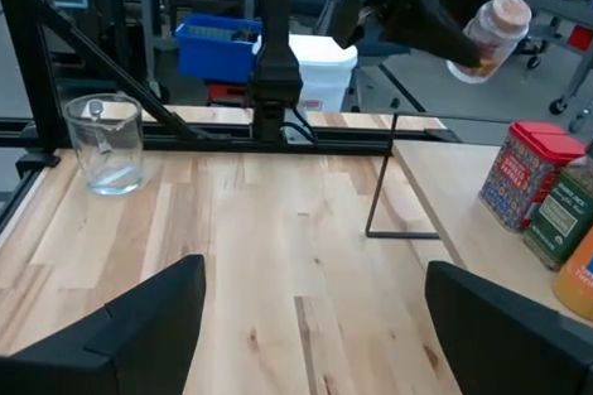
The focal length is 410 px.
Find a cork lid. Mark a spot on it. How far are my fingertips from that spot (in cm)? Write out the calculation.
Where the fingertips would meet: pixel (319, 276), depth ≈ 10.9 cm
Cork lid: pixel (511, 13), depth ≈ 29.8 cm
Forward = object depth - fingertip depth = 29.8 - 10.9 = 18.9 cm
Right of the fingertips ≈ 16.0 cm
Down from the fingertips ≈ -16.1 cm
Straight-line distance = √(forward² + right² + down²) = √(18.9² + 16.0² + (-16.1)²) = 29.5 cm
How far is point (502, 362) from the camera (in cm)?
7.6
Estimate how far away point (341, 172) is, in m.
0.711
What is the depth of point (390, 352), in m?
0.431
